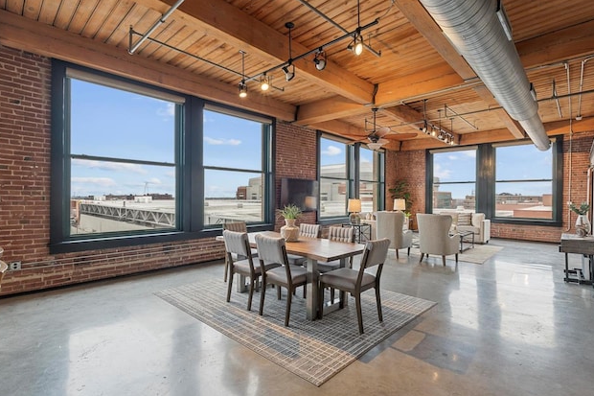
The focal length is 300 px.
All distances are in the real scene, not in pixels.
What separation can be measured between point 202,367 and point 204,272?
9.21 ft

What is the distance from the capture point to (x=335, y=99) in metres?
6.08

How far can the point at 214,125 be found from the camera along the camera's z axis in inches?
233

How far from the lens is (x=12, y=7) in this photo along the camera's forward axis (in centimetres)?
338

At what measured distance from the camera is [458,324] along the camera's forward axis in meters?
3.04

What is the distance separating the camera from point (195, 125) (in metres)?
5.46

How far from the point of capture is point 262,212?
6839mm

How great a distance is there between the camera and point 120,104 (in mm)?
4773

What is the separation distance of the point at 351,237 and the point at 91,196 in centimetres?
386

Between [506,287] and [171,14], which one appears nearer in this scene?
[171,14]

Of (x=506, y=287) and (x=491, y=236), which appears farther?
(x=491, y=236)

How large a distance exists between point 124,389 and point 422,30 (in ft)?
13.0

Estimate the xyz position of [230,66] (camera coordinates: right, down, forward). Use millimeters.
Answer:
(-1061, -2097, 4786)

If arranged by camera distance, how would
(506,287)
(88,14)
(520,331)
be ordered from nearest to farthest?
(520,331) → (88,14) → (506,287)

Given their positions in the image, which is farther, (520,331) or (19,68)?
(19,68)

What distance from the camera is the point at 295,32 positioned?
3713 mm

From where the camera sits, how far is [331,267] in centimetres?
368

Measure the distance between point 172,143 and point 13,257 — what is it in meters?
2.67

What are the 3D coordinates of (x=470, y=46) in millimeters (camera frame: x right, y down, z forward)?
(1454, -1266, 2485)

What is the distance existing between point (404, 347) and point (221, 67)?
4091 millimetres

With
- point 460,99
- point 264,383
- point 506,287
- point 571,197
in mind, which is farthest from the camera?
point 571,197

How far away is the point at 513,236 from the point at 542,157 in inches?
94.3

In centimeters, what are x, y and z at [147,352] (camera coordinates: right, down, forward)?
(-123, 126, 249)
